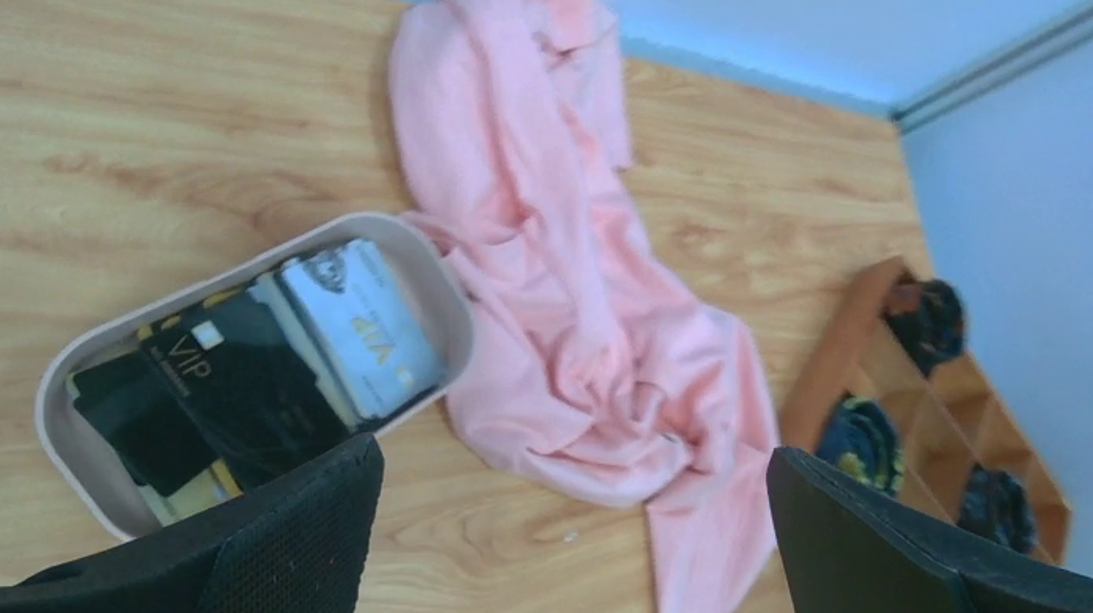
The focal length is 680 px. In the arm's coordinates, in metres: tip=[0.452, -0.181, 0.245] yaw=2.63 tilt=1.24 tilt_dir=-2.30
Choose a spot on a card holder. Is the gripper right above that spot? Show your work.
Card holder: pixel (87, 461)
Going straight down, the gripper lands at: (323, 518)
Error right in the image ≈ -0.101 m
Error up in the image ≈ 0.015 m
Image right, in the arm's axes = (cos(yaw), sin(yaw)) = (cos(2.63), sin(2.63)) = (-0.872, 0.490)
Image up, in the arm's axes = (-sin(yaw), cos(yaw)) = (-0.490, -0.872)
Move = error right * image right + error up * image up = -0.101 * (-0.872, 0.490) + 0.015 * (-0.490, -0.872) = (0.081, -0.063) m
Goal = tip + move = (0.452, -0.181) + (0.081, -0.063) = (0.533, -0.244) m
Length of the move = sqrt(0.081^2 + (-0.063)^2) = 0.103 m
Lined up (within 0.02 m)? 0.103 >= 0.02, so no
